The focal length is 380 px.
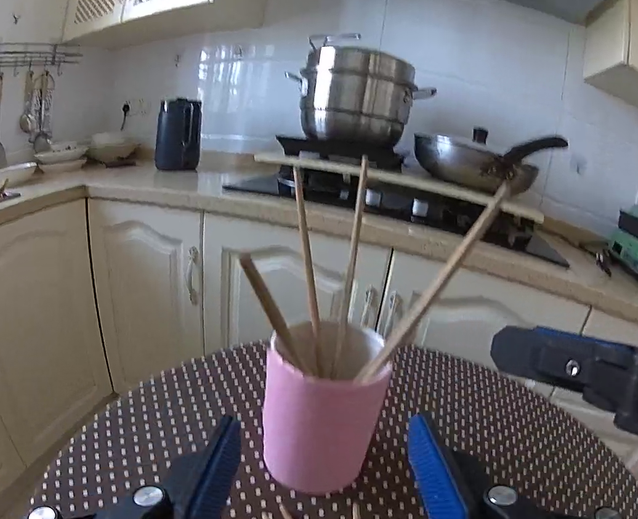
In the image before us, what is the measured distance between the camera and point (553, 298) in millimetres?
612

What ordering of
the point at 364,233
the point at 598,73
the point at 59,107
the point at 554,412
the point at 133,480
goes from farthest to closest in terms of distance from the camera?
the point at 59,107
the point at 598,73
the point at 364,233
the point at 554,412
the point at 133,480

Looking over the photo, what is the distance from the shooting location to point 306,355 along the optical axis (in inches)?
10.35

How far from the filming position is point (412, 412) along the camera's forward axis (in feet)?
1.15

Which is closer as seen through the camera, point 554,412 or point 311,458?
point 311,458

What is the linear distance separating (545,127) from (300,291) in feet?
3.06

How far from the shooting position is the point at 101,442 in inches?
9.93

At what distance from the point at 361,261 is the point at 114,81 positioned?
151.9 centimetres

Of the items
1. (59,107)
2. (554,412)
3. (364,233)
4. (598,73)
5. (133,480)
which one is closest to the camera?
(133,480)

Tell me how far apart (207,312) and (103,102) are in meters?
1.23

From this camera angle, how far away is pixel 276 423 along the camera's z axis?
0.772 ft

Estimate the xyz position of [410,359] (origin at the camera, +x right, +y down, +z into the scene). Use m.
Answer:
(0.113, 0.120, 0.444)

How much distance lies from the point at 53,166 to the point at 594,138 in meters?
1.84

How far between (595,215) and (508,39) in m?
0.64

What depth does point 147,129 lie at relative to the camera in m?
1.47

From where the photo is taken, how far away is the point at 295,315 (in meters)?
0.80

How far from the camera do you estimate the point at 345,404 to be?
0.699 ft

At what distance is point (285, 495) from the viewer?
24.0cm

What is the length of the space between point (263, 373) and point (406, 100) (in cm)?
76.3

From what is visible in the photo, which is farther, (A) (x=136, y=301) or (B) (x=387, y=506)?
(A) (x=136, y=301)

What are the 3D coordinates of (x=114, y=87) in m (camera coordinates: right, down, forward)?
(-0.928, -0.840, 1.453)

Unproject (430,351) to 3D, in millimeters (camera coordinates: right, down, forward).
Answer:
(145, 116, 465)

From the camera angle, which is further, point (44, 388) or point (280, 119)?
point (280, 119)
